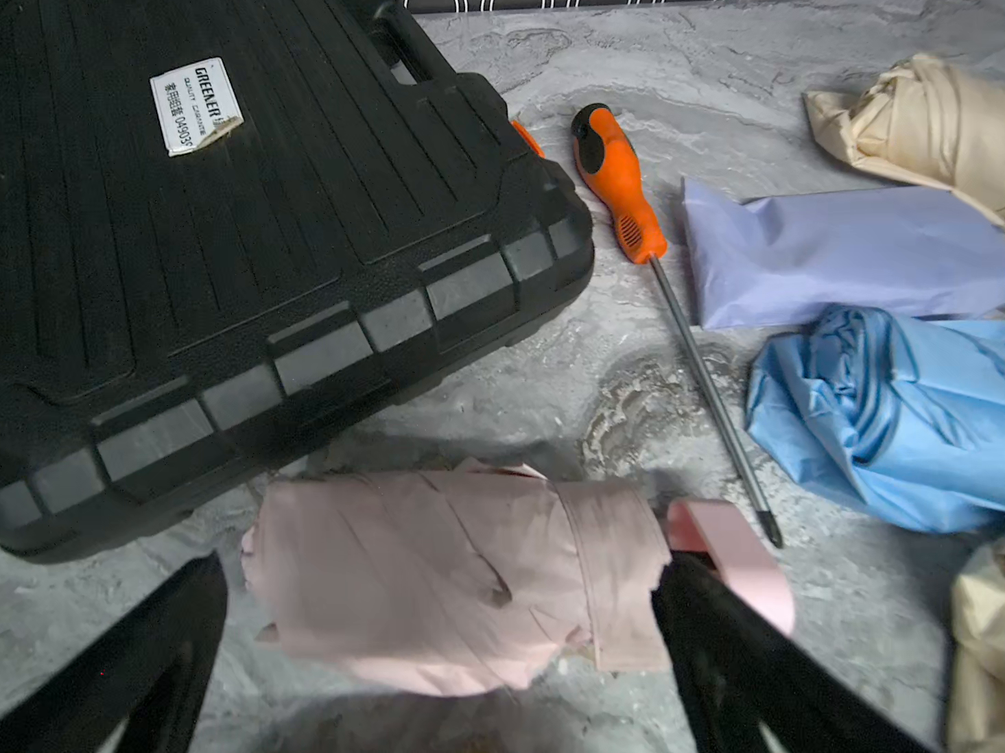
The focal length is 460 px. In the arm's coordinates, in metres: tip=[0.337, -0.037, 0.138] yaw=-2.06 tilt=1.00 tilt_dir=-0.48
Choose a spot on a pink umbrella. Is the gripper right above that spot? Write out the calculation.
Pink umbrella: pixel (453, 579)
Going straight down, the gripper lands at: (449, 599)
Offset right in the picture ~ 0.002 m
Offset up in the picture ~ 0.005 m
Picture right, in the arm's axes = (cos(yaw), sin(yaw)) = (cos(-2.06), sin(-2.06)) = (-0.470, -0.883)
Picture up, in the arm's axes = (-sin(yaw), cos(yaw)) = (0.883, -0.470)
Move = offset right * picture right + offset up * picture up = 0.002 * (-0.470, -0.883) + 0.005 * (0.883, -0.470) = (0.003, -0.004) m
Goal = tip + move = (0.337, -0.037) + (0.003, -0.004) = (0.340, -0.041) m
Distance to move = sqrt(0.003**2 + (-0.004)**2) = 0.005 m
Lined up (within 0.02 m)? 0.005 < 0.02, so yes
